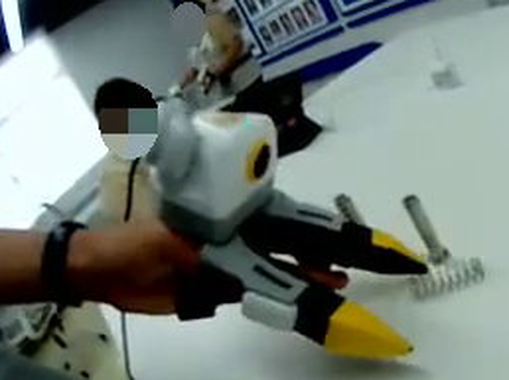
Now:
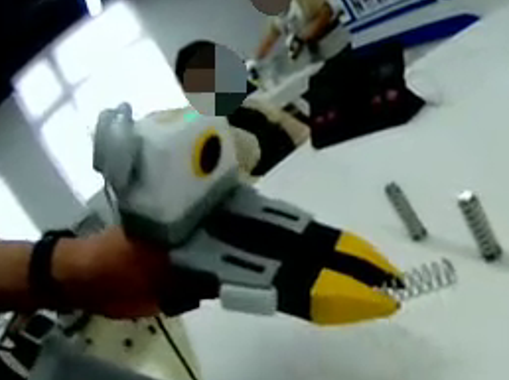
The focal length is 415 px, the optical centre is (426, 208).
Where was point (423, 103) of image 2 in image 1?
[320, 129]
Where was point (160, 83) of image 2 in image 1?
[80, 122]
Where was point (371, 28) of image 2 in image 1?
[281, 60]
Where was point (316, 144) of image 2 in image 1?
hidden
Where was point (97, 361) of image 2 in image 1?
[44, 368]
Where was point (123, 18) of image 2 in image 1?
[42, 55]
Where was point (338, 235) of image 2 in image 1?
moved
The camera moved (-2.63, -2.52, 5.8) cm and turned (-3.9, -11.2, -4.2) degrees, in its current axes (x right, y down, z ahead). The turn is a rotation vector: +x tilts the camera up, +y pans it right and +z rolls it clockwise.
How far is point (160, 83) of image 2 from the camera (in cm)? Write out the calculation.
In image 1: (80, 122)
Lens distortion: too large to triangulate
Depth ≈ 351.9 cm
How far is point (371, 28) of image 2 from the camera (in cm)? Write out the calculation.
In image 1: (281, 60)
Lens distortion: too large to triangulate
Depth ≈ 350.2 cm
